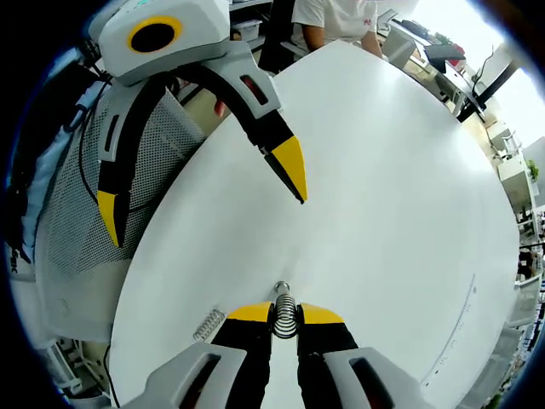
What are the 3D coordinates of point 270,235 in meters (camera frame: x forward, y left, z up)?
(0.207, 0.012, -0.019)

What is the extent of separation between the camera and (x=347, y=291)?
7.79 inches

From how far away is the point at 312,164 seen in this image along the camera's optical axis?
0.23 metres

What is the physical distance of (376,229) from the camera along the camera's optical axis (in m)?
0.21

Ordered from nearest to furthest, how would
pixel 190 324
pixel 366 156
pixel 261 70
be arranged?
1. pixel 261 70
2. pixel 190 324
3. pixel 366 156

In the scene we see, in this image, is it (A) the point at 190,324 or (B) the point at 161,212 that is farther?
(B) the point at 161,212

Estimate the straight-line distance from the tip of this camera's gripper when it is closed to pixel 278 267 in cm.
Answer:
7.6

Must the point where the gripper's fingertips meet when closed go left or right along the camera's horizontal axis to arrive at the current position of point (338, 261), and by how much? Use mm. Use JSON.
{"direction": "right", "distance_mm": 64}

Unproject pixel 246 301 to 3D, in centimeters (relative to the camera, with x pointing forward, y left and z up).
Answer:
(19.1, 4.0, -9.5)

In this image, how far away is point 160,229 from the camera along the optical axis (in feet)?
0.66

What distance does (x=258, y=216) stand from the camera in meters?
0.21

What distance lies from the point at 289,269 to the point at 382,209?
149mm

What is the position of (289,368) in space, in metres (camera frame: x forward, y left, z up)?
(0.175, -0.011, -0.194)

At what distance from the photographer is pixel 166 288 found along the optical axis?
187 millimetres

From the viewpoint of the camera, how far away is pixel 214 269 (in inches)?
7.72

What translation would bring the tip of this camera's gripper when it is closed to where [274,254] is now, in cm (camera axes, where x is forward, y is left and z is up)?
(7.7, 1.1, 2.1)

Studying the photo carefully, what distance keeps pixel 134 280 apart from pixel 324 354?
26.5 cm

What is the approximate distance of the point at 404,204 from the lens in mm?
223

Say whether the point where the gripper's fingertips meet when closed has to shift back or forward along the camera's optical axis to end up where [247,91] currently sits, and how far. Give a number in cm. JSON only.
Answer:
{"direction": "back", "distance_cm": 3.4}

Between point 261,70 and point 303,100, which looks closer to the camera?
point 261,70

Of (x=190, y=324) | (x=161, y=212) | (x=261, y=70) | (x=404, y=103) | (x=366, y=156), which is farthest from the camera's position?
(x=404, y=103)

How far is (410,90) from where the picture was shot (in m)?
0.29

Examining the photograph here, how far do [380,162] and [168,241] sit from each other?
0.32m

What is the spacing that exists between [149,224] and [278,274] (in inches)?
7.37

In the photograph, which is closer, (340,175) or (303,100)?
(340,175)

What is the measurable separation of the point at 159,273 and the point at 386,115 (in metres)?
0.45

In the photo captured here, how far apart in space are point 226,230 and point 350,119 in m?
0.25
